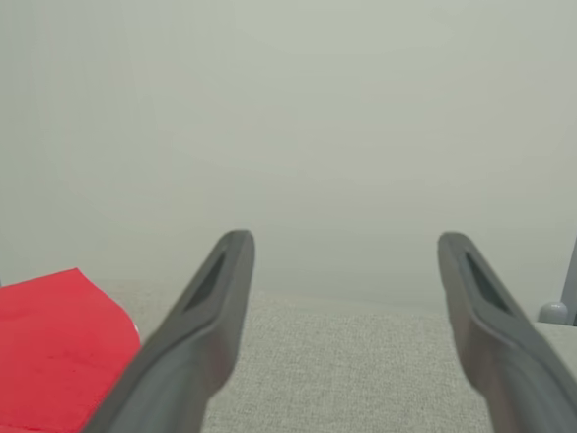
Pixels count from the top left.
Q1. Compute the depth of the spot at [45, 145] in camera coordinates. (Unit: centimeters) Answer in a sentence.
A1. The z-distance from the camera to the spot at [45, 145] is 79.3 centimeters.

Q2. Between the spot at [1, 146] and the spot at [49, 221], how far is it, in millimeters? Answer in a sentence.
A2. As the crow flies, the spot at [49, 221] to the spot at [1, 146] is 135 millimeters.

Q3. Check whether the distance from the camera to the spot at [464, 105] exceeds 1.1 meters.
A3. no

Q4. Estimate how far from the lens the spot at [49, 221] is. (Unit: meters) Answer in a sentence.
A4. The camera is separated from the spot at [49, 221] by 0.841 meters.

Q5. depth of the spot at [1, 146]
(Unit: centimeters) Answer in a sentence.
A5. The depth of the spot at [1, 146] is 81.5 centimeters.

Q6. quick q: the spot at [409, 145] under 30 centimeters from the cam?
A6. no

